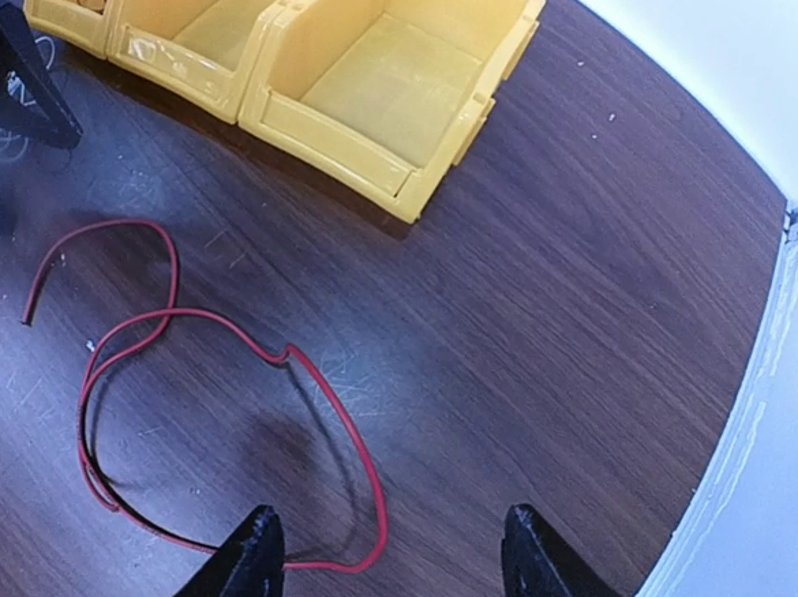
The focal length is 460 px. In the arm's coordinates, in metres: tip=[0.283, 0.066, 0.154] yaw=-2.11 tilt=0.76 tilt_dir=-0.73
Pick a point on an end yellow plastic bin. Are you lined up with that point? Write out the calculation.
End yellow plastic bin: pixel (381, 68)
Where the gripper would land if it went straight down: (345, 477)
Error right in the picture: about 0.021 m
Error up in the picture: about 0.268 m
Picture right, in the arm's axes = (cos(yaw), sin(yaw)) = (cos(-2.11), sin(-2.11)) = (-0.513, -0.858)
Picture up, in the arm's axes = (-sin(yaw), cos(yaw)) = (0.858, -0.513)
Move = error right * picture right + error up * picture up = 0.021 * (-0.513, -0.858) + 0.268 * (0.858, -0.513) = (0.219, -0.156) m
New position = tip + move = (0.283, 0.066) + (0.219, -0.156) = (0.502, -0.090) m
Distance to move = sqrt(0.219^2 + (-0.156)^2) = 0.269 m
Lined up (within 0.02 m)? 0.269 >= 0.02, so no
